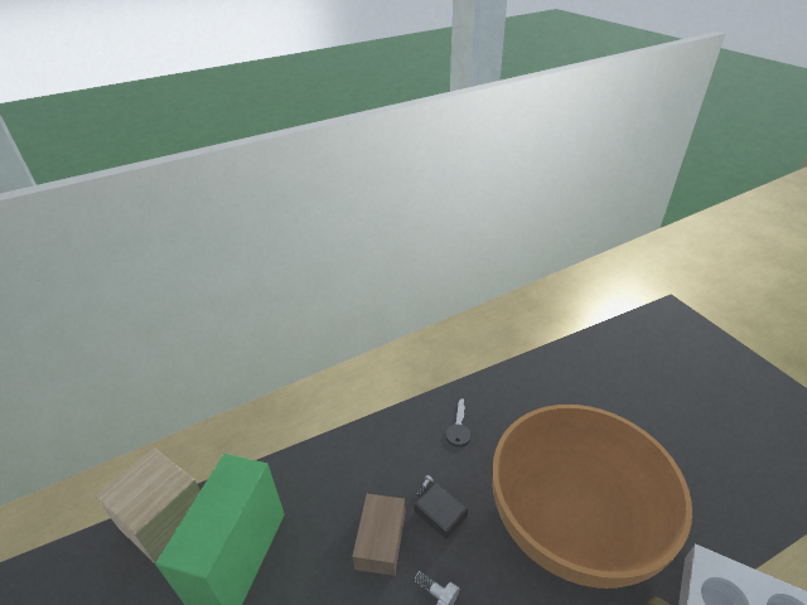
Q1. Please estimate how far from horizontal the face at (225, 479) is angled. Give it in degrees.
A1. 0

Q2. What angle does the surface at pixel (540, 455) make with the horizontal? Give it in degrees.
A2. 46

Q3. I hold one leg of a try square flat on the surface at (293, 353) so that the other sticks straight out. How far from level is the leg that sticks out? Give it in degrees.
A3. 0

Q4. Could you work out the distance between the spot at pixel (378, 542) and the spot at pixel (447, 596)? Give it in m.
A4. 0.06

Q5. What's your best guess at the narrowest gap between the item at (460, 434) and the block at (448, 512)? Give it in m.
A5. 0.05

